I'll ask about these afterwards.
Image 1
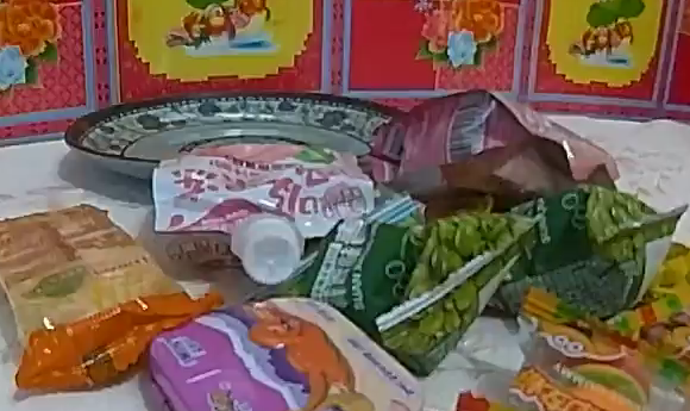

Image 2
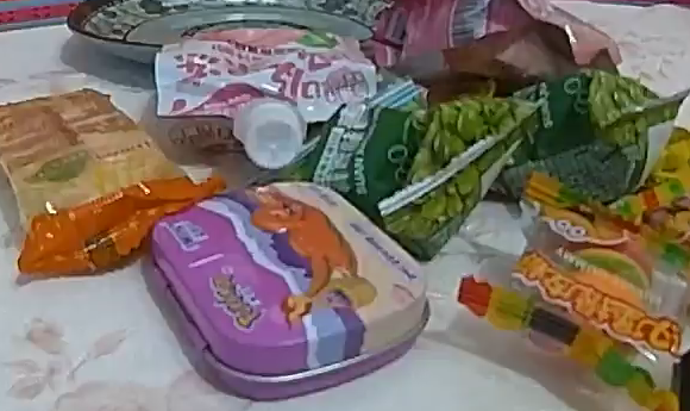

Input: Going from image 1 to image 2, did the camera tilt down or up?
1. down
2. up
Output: 1.
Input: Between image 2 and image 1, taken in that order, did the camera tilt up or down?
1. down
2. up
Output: 2.
